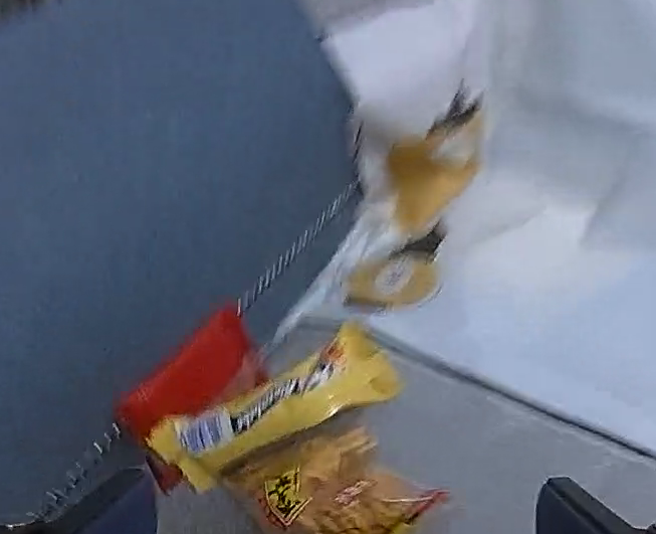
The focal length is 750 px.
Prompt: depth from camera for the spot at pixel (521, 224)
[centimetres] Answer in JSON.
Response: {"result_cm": 44.9}

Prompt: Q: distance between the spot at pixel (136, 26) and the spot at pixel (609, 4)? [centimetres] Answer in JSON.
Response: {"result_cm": 25.7}

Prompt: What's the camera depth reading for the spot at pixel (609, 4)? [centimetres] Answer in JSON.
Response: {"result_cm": 38.8}

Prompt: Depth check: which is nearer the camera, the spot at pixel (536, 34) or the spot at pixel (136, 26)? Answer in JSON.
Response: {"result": "spot at pixel (136, 26)"}

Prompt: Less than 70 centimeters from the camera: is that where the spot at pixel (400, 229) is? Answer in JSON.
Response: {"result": true}

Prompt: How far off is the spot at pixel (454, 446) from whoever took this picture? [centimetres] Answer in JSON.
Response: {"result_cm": 34.4}

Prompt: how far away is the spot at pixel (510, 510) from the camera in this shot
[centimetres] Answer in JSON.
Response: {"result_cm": 31.7}

